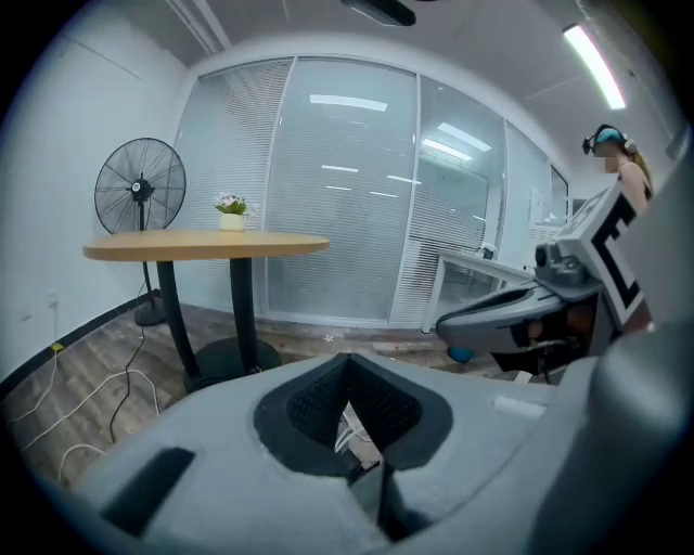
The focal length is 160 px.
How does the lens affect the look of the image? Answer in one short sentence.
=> The wide fisheye lens bends straight lines and leaves the corners dark.
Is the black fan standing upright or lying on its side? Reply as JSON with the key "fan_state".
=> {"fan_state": "upright"}
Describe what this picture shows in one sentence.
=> A fisheye view from a grey gripper shows a room with a wooden-topped table holding a small potted plant, a black standing fan, glass partitions with blinds, and a person wearing a headset on the right near another gripper.
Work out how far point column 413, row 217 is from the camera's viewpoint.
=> Roughly 121 centimetres
